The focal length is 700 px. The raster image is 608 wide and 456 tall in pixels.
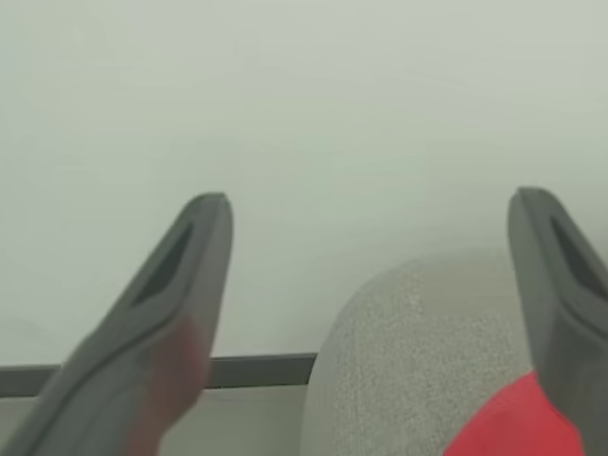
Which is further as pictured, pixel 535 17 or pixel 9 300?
pixel 9 300

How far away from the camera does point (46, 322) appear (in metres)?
0.84

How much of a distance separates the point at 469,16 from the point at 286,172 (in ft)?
0.77

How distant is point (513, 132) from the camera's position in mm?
692

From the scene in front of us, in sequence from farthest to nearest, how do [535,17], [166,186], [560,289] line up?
1. [166,186]
2. [535,17]
3. [560,289]

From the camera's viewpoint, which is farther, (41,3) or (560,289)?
(41,3)

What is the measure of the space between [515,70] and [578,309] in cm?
62.1

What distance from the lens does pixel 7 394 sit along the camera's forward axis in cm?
90.0

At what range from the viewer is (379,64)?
2.179ft

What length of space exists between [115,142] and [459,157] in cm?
34.9

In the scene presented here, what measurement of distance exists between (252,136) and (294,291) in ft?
0.64

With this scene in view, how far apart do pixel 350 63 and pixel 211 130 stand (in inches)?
6.05

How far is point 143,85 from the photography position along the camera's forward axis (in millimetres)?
688

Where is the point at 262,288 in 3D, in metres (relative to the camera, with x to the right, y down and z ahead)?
(-0.044, 0.068, 0.804)

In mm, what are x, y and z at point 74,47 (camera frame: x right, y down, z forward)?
(-213, -170, 673)

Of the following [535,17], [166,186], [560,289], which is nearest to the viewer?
[560,289]

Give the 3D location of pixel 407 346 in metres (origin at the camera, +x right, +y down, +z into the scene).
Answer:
(0.062, 0.069, 0.405)

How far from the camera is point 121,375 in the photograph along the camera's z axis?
0.08 m

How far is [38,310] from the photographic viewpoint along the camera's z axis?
83.5 centimetres

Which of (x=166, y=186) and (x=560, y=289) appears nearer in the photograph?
(x=560, y=289)

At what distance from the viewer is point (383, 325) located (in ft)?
1.43

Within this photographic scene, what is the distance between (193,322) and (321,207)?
25.82 inches

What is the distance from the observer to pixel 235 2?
64.3cm
